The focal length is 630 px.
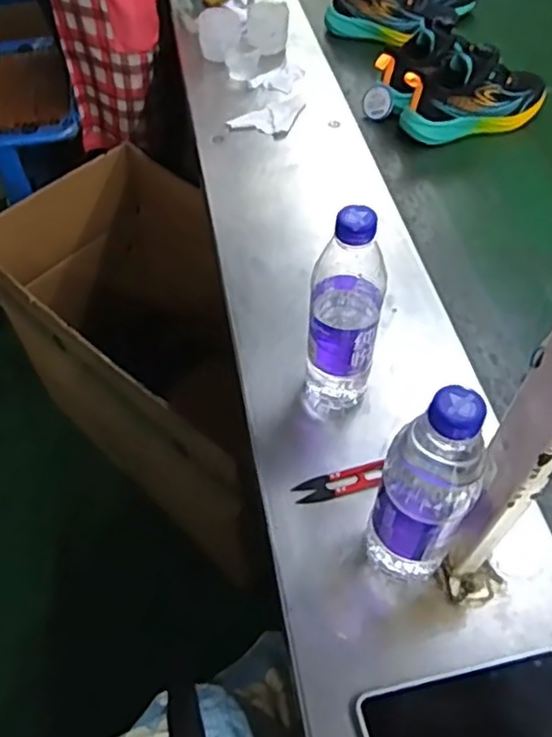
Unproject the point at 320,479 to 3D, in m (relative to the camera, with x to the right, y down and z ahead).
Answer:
(0.037, 0.100, 0.598)

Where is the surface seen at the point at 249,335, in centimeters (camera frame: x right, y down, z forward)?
(-3.2, -3.9, 69.4)

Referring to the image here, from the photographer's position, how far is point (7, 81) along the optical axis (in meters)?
1.258

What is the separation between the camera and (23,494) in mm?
1346

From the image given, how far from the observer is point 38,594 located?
4.109ft

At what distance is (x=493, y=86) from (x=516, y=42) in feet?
0.798

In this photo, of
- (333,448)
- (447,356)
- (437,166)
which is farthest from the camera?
(437,166)

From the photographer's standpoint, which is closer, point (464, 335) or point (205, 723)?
point (205, 723)

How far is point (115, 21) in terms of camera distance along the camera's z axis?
1038 mm

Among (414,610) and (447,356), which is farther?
(447,356)

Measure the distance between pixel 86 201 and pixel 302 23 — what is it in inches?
19.83

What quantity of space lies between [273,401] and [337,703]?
0.274 meters

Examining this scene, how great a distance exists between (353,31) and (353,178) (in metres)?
0.389

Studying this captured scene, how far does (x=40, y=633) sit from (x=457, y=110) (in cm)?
116.8

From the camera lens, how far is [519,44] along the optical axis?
1.052 m

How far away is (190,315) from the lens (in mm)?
1457

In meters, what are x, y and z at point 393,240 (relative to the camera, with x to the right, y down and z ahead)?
(0.135, -0.154, 0.764)

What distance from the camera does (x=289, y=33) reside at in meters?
1.032

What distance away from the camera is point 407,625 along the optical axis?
536 millimetres

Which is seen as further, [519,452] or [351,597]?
[351,597]

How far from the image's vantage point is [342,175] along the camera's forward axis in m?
0.860

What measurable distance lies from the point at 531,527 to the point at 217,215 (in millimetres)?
506

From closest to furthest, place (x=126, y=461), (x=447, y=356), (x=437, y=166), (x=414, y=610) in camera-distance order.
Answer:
(x=414, y=610), (x=447, y=356), (x=437, y=166), (x=126, y=461)
